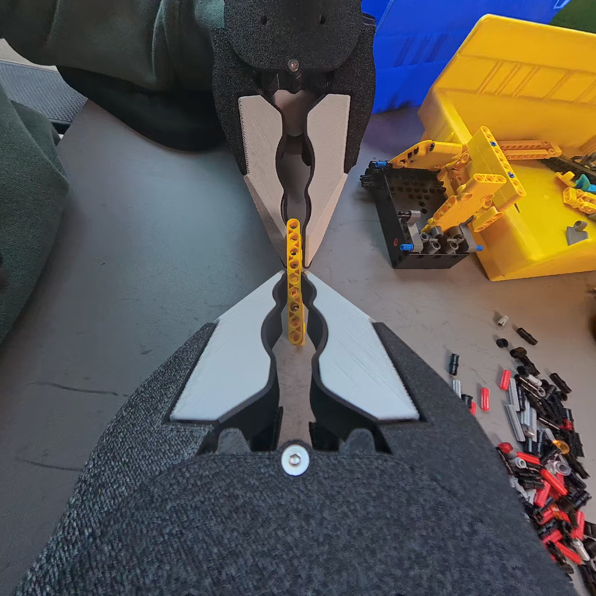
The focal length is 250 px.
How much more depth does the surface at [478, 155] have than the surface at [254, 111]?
The difference in camera distance, the surface at [478, 155] minus the surface at [254, 111], is 5.3 centimetres.
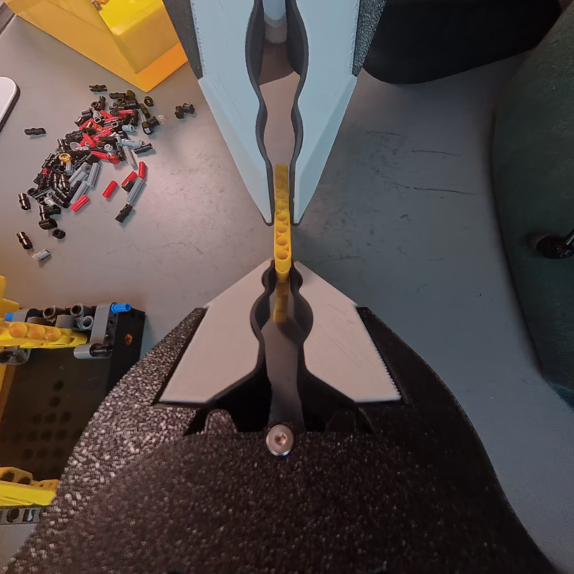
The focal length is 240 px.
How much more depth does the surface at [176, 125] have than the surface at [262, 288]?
The difference in camera distance, the surface at [176, 125] minus the surface at [262, 288], is 11.8 centimetres.
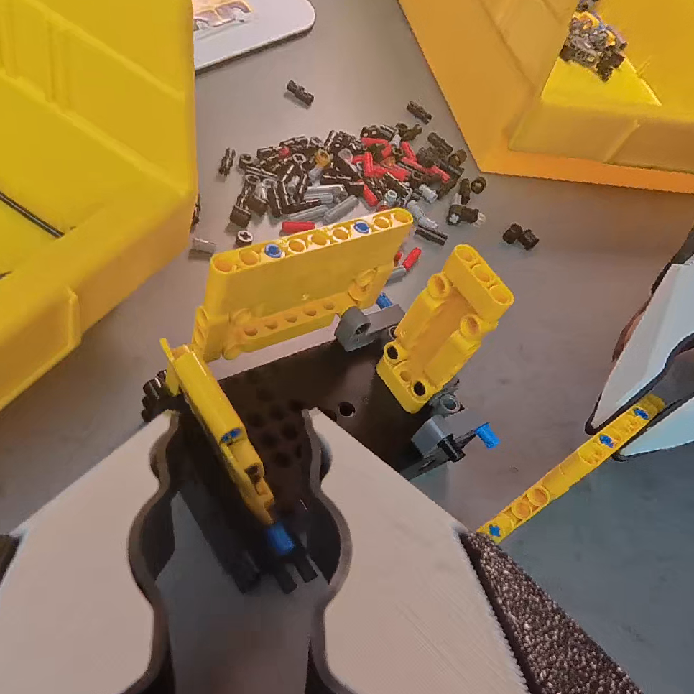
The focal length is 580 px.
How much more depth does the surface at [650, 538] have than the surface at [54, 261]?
The difference in camera distance, the surface at [650, 538] minus the surface at [54, 261], is 7.9 centimetres.
